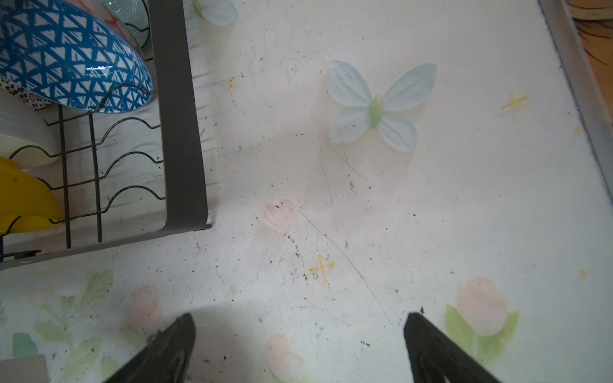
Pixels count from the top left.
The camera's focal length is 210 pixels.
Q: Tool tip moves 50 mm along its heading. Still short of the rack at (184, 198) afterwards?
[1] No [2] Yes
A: [2] Yes
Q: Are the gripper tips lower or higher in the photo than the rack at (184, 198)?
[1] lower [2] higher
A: [1] lower
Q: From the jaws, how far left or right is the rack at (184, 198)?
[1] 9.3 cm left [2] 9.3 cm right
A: [1] 9.3 cm left
